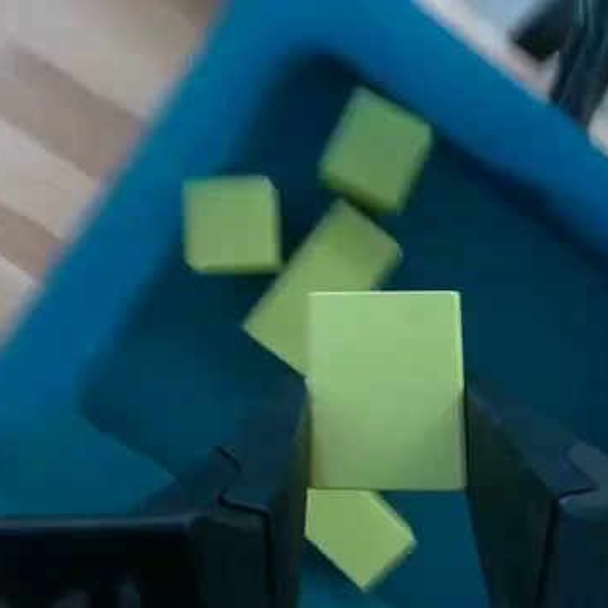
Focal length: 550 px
### Please tell me the depth of the yellow-green block @ (385, 335) as seen from the camera. I need it in meters. Reply in plain English.
Roughly 0.103 m.

### What's the minimum gripper opening that fits around the small yellow-green cube @ (232, 203) (meters)? Reply in plain English.
That'd be about 0.031 m.

### Grasp planning: width of the yellow-green block @ (385, 335) (meters)? Reply in plain English.
About 0.028 m, judging by the image.

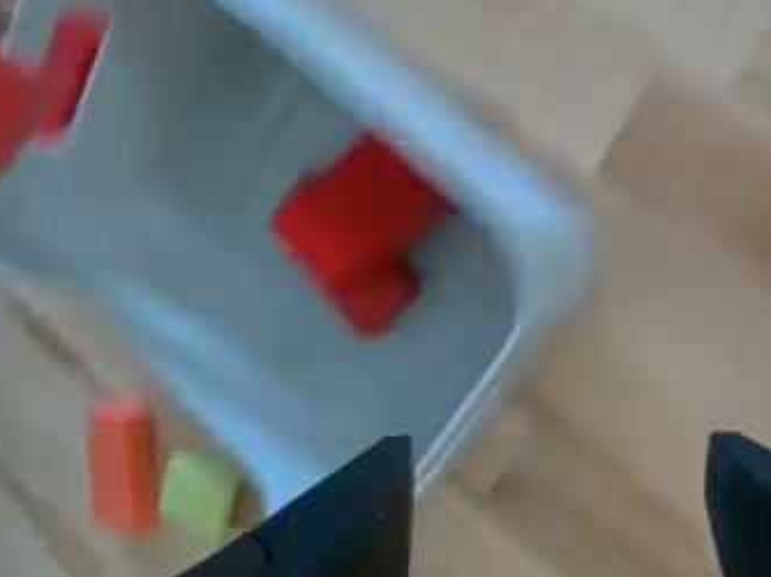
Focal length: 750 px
### Please tell me the depth of the orange block @ (121, 418) as seen from the camera. I need it in meters. Reply in plain English.
Roughly 0.352 m.

### What's the minimum gripper opening that fits around the orange block @ (121, 418) (meters)? Reply in plain English.
That'd be about 0.032 m.

